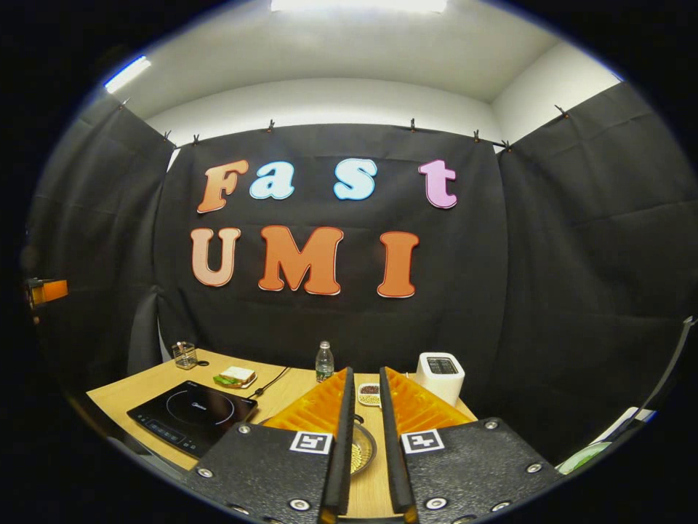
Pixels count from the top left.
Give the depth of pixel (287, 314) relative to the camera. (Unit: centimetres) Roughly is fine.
around 97 centimetres
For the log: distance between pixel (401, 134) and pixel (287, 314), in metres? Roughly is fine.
around 1.16 metres
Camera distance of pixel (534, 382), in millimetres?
around 578 millimetres
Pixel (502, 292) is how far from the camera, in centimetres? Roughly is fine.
around 89 centimetres
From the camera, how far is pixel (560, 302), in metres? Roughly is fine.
around 0.58 metres
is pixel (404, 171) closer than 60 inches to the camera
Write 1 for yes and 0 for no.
1
